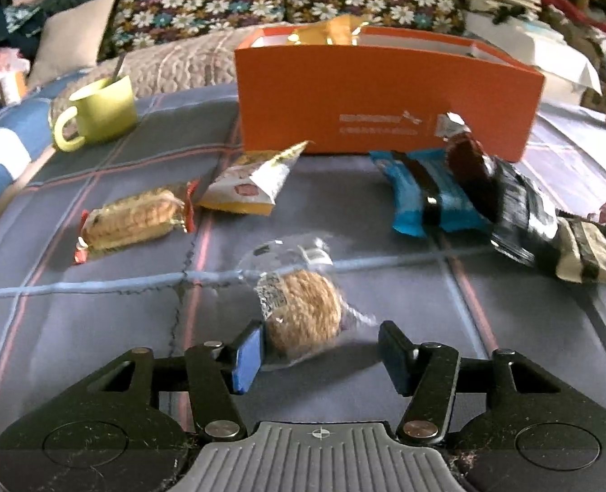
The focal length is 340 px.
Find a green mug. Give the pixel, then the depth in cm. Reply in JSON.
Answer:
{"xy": [102, 105], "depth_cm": 33.9}

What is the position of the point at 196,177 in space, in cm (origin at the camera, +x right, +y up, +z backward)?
(-9.4, 6.1, -28.5)

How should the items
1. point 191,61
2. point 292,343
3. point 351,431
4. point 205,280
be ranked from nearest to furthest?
point 351,431 → point 292,343 → point 205,280 → point 191,61

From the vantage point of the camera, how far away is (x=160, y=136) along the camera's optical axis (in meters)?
0.362

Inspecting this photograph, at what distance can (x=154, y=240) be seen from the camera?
0.737ft

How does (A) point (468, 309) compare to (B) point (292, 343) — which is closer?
(B) point (292, 343)

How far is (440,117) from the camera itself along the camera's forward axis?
0.873ft

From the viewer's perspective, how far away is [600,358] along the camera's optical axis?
5.29 inches

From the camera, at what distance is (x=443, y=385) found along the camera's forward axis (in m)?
0.074

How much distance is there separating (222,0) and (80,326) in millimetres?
1345

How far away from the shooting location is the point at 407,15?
1.067m

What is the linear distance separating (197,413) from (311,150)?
261mm

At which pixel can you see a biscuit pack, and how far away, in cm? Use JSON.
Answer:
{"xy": [138, 223], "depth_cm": 21.8}

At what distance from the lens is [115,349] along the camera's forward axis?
0.161m

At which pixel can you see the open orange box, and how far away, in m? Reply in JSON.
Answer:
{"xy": [363, 105], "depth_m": 0.263}

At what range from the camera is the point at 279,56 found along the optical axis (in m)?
0.236

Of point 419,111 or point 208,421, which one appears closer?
point 208,421

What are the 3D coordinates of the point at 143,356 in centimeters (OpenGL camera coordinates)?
(-4.9, -3.3, -9.0)

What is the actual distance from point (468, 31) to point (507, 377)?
1.505 m

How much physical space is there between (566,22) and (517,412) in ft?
5.835

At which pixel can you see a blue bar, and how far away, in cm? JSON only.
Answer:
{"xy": [427, 195], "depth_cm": 21.1}
